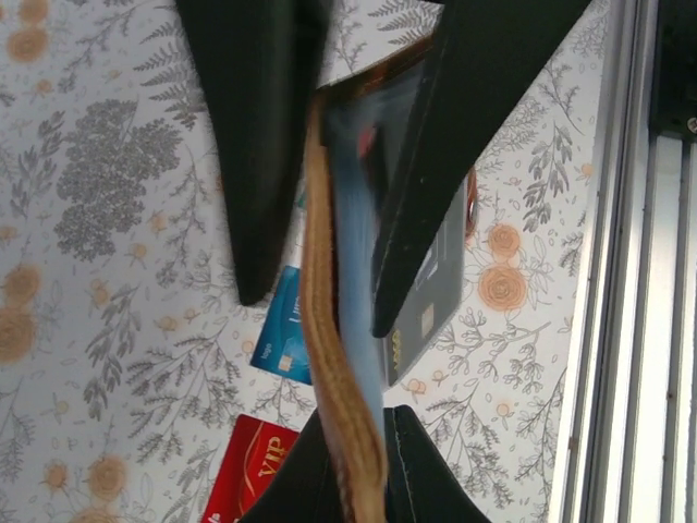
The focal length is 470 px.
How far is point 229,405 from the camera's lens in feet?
1.19

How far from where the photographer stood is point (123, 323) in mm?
381

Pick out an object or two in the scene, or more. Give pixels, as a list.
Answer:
- thin black card (431,286)

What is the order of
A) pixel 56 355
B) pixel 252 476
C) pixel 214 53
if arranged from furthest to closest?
pixel 56 355
pixel 252 476
pixel 214 53

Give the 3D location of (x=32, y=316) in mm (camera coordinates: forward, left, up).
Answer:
(384, 256, -45)

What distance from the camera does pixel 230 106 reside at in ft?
0.23

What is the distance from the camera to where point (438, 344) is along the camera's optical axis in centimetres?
37.1

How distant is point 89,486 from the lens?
34.9cm

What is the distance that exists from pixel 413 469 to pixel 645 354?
37.5cm

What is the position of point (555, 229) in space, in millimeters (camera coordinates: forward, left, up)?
(396, -176, 27)

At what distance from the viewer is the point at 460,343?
37.1 centimetres

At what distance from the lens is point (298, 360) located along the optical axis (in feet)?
1.21

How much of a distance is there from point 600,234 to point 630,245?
0.082 feet

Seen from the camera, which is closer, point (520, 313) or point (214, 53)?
point (214, 53)

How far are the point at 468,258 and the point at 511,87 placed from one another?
13.21 inches

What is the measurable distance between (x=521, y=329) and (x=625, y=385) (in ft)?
0.29

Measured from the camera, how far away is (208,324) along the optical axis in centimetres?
37.9

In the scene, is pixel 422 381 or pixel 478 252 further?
pixel 478 252
